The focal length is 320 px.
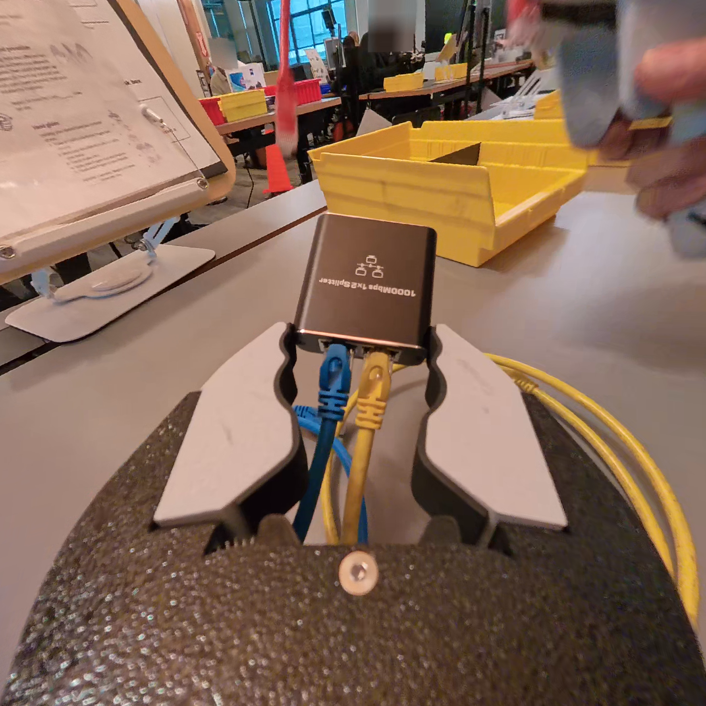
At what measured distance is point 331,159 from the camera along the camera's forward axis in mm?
418

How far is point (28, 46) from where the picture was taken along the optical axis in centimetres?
29.8

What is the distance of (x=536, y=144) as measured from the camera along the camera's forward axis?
407mm

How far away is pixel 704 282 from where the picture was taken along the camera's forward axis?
0.279 meters

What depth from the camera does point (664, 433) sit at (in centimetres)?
18.3

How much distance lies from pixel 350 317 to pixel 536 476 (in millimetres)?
78

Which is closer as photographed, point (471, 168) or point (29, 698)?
point (29, 698)

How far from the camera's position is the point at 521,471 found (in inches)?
2.67

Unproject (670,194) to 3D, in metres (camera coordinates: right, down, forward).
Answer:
(0.166, -0.083, 0.164)

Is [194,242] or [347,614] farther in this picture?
[194,242]

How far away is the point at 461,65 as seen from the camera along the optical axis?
3.014 metres

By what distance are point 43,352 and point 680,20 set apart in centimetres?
53.3

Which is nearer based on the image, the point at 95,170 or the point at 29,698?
the point at 29,698

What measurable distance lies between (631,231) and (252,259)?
0.474m

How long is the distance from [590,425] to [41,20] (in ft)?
1.884

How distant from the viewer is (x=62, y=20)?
0.317 m

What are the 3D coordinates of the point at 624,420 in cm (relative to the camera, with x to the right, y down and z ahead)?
(16.6, 4.1, 19.2)

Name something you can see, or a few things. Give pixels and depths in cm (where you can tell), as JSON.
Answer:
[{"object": "grey table", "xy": [578, 323], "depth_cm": 26.3}, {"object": "blue cord", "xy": [330, 389]}, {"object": "switch", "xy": [368, 286], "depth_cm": 12.6}, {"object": "yellow bin", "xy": [446, 195], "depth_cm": 32.1}, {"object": "red cord", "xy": [286, 80]}]
